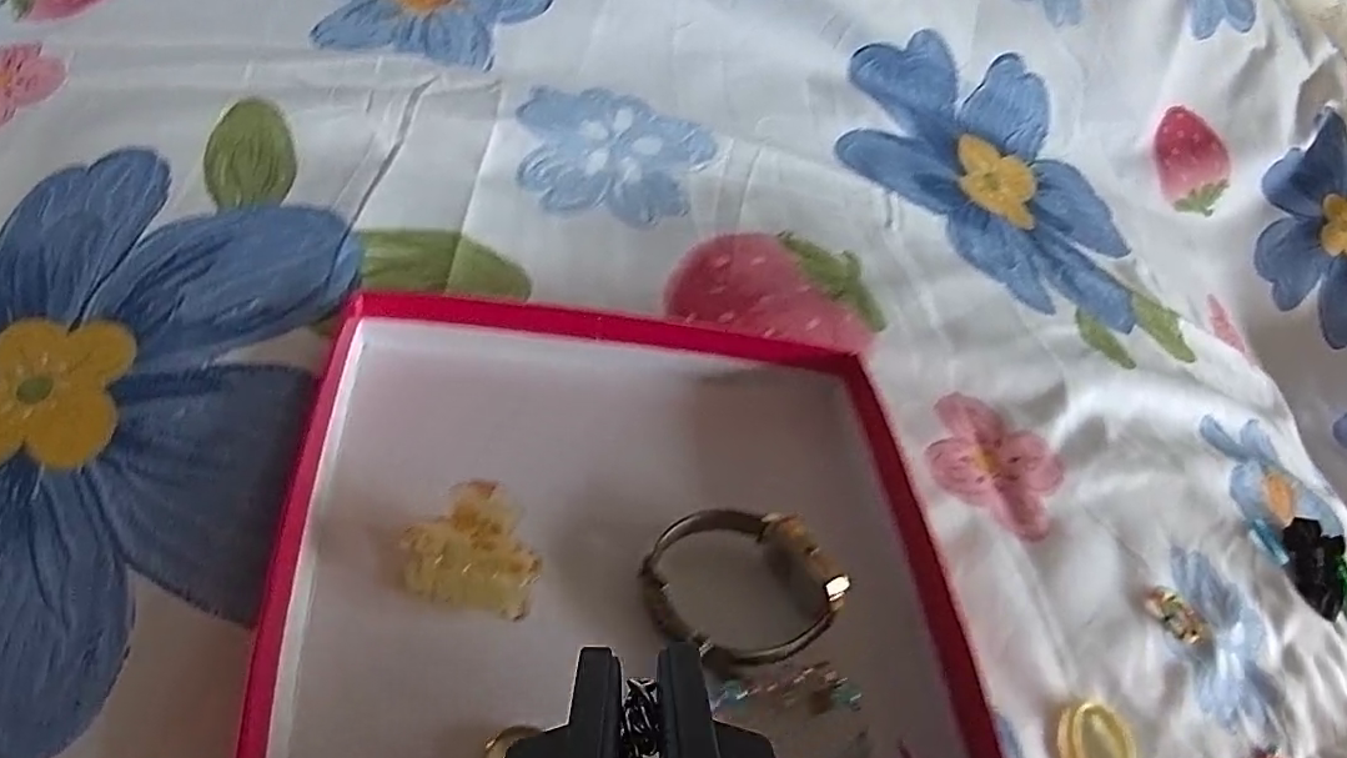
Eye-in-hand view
Operator: Could you work out how the watch at (743, 586) must move to reach the shallow red box at (296, 518), in terms of the camera's left/right, up/down and forward/back? (in cm) Roughly is fine.
Robot: left by 14 / up by 3 / back by 5
Operator: From the camera's view, to reach the watch, which way must the yellow clip travel horizontally?
Robot: right
Operator: Based on the photo, is the yellow clip too wide to grip with fingers that open to 10 centimeters? Reply YES or NO.
Robot: NO
